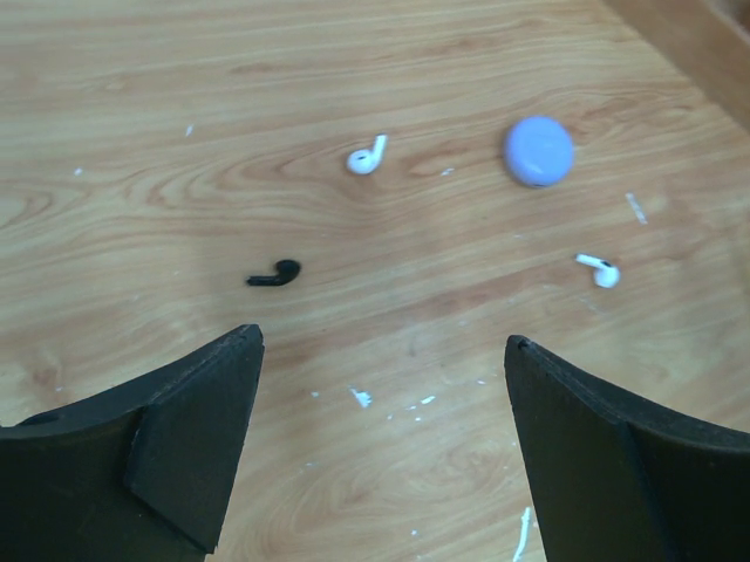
### Where would you grab the lavender disc, its right or left side, to pull it out toward the nearest side edge of the image?
Right.

### In a mirror-image copy of this picture, where would the white earbud near 368,157 be relative to the lavender disc: right or left?
Right.

### Scanning this photo from top to bottom, which do you reach first, the black earbud near 285,271 or the lavender disc?
The lavender disc.

